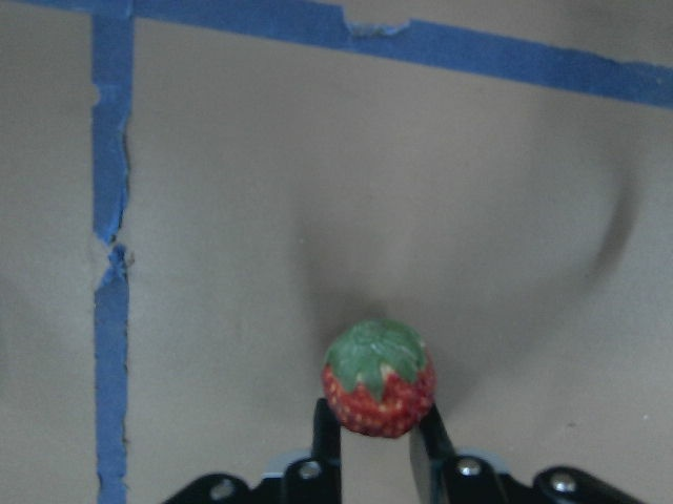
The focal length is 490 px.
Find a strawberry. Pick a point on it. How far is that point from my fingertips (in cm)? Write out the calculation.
Where the fingertips would meet: at (375, 429), depth ≈ 16.0 cm
Strawberry: at (376, 372), depth ≈ 12.4 cm
Ahead = object depth - fingertip depth = 12.4 - 16.0 = -3.6 cm
Right of the fingertips ≈ -0.2 cm
Down from the fingertips ≈ -2.7 cm
Distance = √(ahead² + right² + down²) = √((-3.6)² + (-0.2)² + (-2.7)²) = 4.5 cm
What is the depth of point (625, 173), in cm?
13.5
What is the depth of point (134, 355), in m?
0.15
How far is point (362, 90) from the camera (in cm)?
12.4
